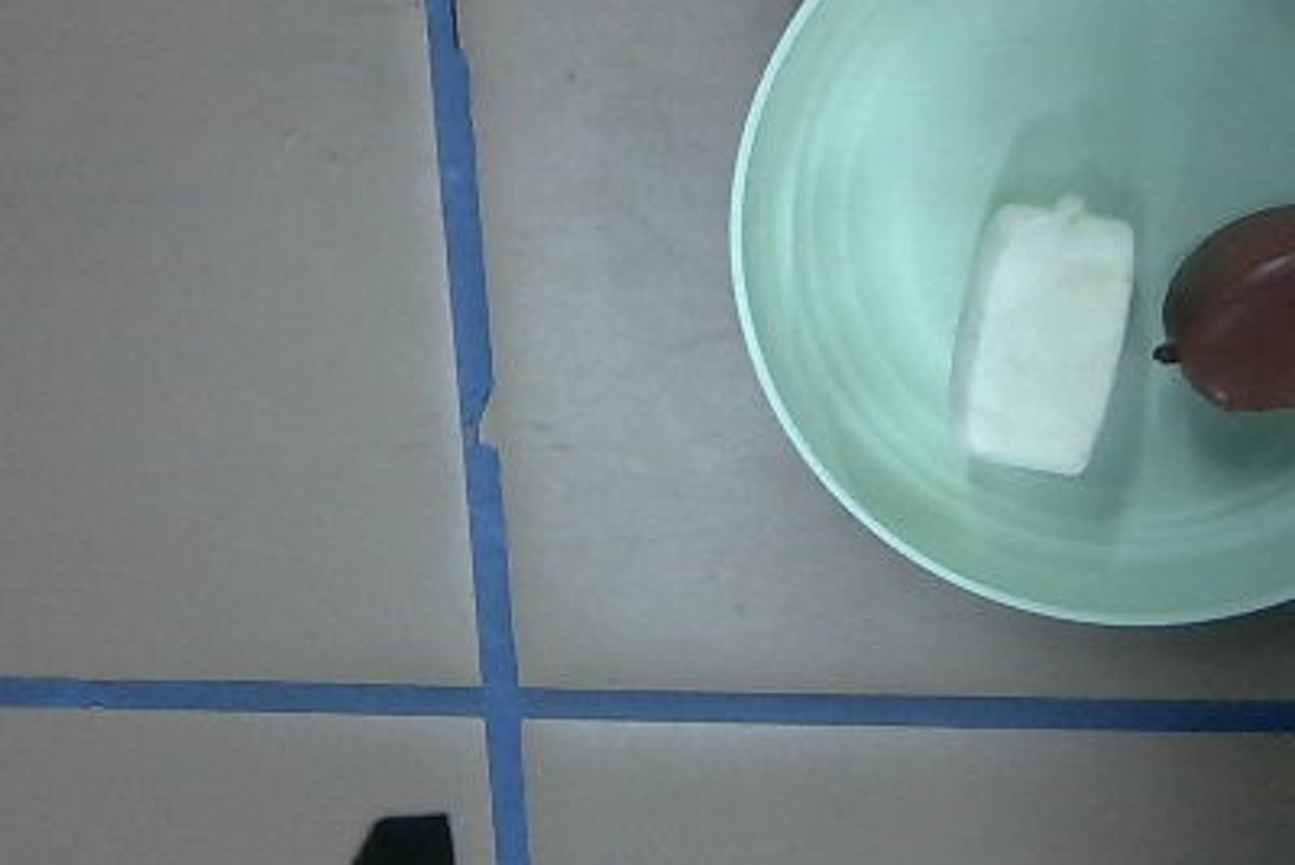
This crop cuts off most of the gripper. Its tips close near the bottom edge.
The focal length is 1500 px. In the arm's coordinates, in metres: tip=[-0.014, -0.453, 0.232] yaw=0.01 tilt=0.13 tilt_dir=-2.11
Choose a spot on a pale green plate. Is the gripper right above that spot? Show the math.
Pale green plate: pixel (1189, 17)
Where the gripper would land: (898, 333)
Error right in the image ≈ 0.071 m
Error up in the image ≈ 0.080 m
Image right, in the arm's axes = (cos(yaw), sin(yaw)) = (cos(0.01), sin(0.01)) = (1.000, 0.010)
Image up, in the arm's axes = (-sin(yaw), cos(yaw)) = (-0.010, 1.000)
Move = error right × image right + error up × image up = 0.071 × (1.000, 0.010) + 0.080 × (-0.010, 1.000) = (0.070, 0.081) m
Target = tip + move = (-0.014, -0.453) + (0.070, 0.081) = (0.056, -0.372) m
Length of the move = √(0.070² + 0.081²) = 0.107 m
Lined up (within 0.02 m)? 0.107 ≥ 0.02, so no
